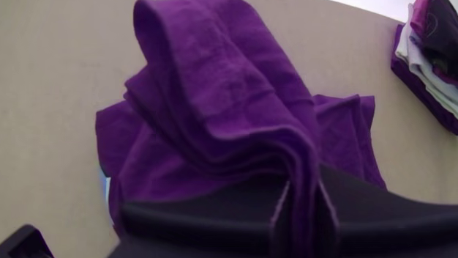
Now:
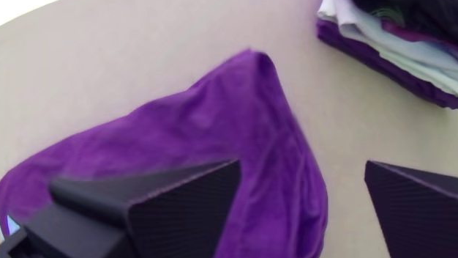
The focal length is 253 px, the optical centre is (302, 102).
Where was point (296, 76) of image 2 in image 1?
[378, 89]
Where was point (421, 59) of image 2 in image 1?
[450, 96]
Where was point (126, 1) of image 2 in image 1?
[281, 5]
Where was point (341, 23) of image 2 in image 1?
[411, 62]
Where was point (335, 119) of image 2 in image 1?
[395, 123]
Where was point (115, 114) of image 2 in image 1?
hidden
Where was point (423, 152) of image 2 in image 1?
[439, 162]
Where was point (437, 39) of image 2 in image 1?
out of view
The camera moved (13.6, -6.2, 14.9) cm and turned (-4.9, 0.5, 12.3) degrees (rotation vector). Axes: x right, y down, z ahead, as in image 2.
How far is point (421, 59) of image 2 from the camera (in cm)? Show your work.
Match in image 1: (450, 96)
Lens distortion: too large to triangulate
Depth ≈ 34.0 cm
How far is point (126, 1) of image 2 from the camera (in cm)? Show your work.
Match in image 1: (281, 5)
Lens distortion: too large to triangulate
Depth ≈ 23.0 cm
